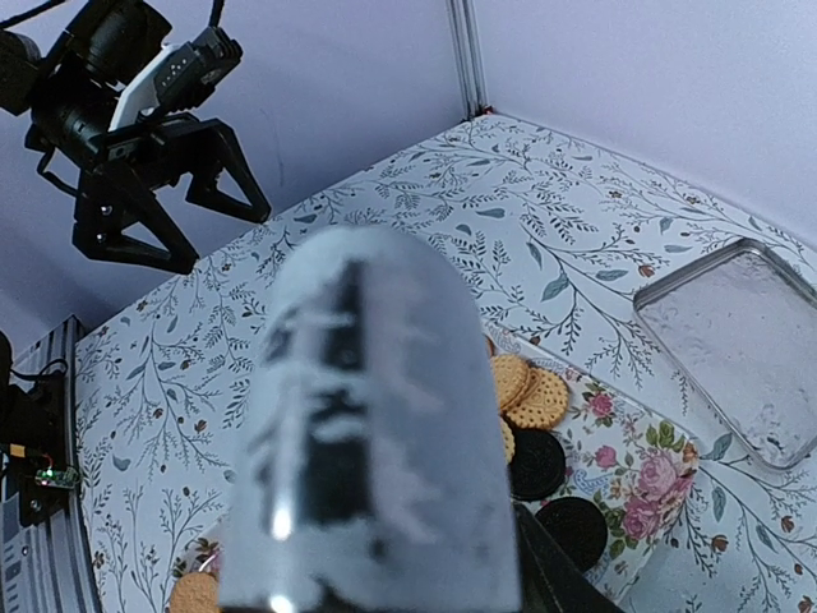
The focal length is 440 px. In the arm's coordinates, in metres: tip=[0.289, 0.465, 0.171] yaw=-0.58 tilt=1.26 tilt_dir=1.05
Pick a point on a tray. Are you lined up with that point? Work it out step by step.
Tray: pixel (733, 316)
Spot straight below the gripper: (474, 602)
Gap right in the image ≈ 0.239 m
Gap up in the image ≈ 0.170 m
Image right, in the arm's axes = (cos(yaw), sin(yaw)) = (cos(-0.58), sin(-0.58)) = (0.836, -0.548)
Image up, in the arm's axes = (-sin(yaw), cos(yaw)) = (0.548, 0.836)
Move = gap right × image right + gap up × image up = 0.239 × (0.836, -0.548) + 0.170 × (0.548, 0.836) = (0.293, 0.011) m
Goal = tip + move = (0.289, 0.465) + (0.293, 0.011) = (0.582, 0.476) m
Distance to move = √(0.293² + 0.011²) = 0.293 m
Lined up (within 0.02 m)? 0.293 ≥ 0.02, so no
